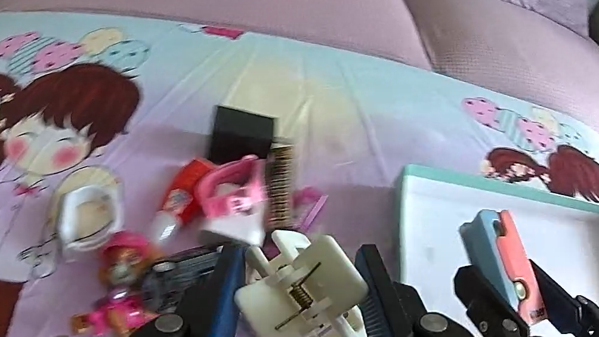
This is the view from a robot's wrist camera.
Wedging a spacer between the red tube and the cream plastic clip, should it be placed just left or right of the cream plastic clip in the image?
left
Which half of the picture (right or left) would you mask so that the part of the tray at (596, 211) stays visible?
left
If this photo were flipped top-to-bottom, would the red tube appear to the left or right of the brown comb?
left
